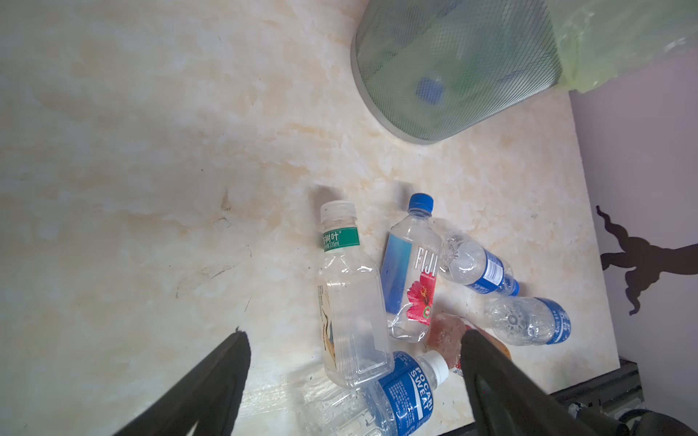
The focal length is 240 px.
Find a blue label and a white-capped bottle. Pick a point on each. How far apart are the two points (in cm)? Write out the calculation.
Blue label: pixel (405, 386), depth ≈ 23.3 cm
White-capped bottle: pixel (357, 356), depth ≈ 22.1 cm
Offset in the image plane ≈ 5.7 cm
Depth offset = 23.3 - 22.1 = 1.2 cm
Total distance = sqrt(offset in the image plane^2 + depth offset^2) = sqrt(5.7^2 + 1.2^2) = 5.8 cm
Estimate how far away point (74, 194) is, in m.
0.197
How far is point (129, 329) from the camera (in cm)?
19.8
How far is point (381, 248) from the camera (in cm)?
32.1
